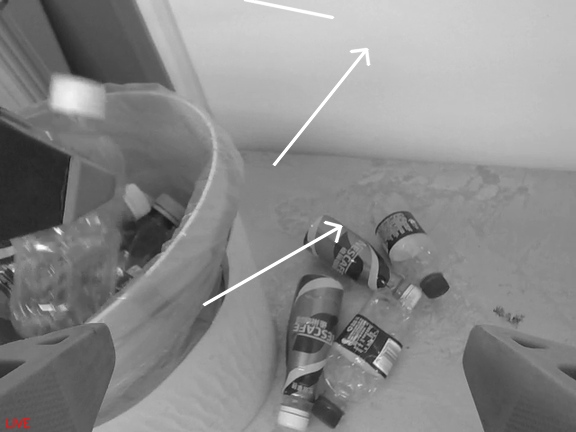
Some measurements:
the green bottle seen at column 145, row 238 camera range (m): 0.290
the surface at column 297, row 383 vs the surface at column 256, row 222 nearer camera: surface at column 297, row 383
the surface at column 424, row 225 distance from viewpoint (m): 0.527
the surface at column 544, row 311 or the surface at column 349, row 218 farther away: surface at column 349, row 218
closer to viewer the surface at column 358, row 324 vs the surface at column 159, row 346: surface at column 159, row 346
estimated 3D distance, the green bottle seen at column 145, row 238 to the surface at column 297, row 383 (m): 0.221
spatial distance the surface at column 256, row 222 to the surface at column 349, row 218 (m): 0.152
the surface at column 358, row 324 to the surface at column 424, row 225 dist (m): 0.213
